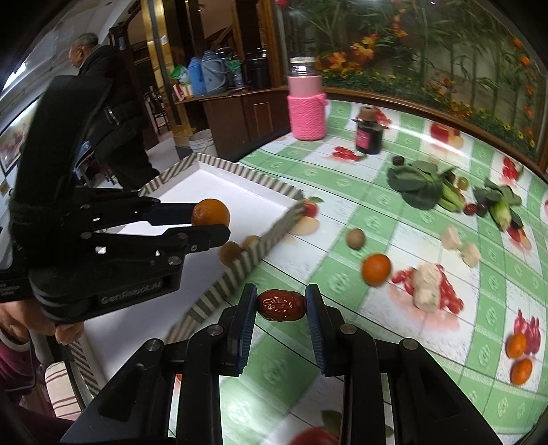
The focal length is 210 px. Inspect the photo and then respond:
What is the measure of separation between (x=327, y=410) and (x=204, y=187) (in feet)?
1.086

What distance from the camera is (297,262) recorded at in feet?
0.728

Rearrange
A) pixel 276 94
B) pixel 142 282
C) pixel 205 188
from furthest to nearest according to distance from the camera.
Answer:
1. pixel 276 94
2. pixel 205 188
3. pixel 142 282

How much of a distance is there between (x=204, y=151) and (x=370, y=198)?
1.787 m

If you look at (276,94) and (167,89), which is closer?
(276,94)

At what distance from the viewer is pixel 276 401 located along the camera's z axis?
129 millimetres

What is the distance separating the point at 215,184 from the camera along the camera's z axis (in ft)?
1.048

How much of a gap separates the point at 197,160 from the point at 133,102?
0.958m

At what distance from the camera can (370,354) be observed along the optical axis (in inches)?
2.38

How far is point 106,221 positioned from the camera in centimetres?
11.7

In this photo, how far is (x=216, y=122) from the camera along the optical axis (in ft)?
4.644

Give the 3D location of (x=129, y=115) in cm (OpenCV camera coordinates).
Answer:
(-77.7, -62.1, 75.3)

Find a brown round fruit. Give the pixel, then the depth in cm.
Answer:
(355, 238), 21.3 cm

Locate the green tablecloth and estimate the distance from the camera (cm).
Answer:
(343, 192), 29.1 cm

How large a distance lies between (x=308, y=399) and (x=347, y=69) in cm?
135.4

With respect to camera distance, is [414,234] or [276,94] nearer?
[414,234]

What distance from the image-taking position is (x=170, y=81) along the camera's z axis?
54.26 inches

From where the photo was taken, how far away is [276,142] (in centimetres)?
43.0

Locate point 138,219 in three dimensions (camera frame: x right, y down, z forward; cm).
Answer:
(-11.3, -1.3, 14.1)
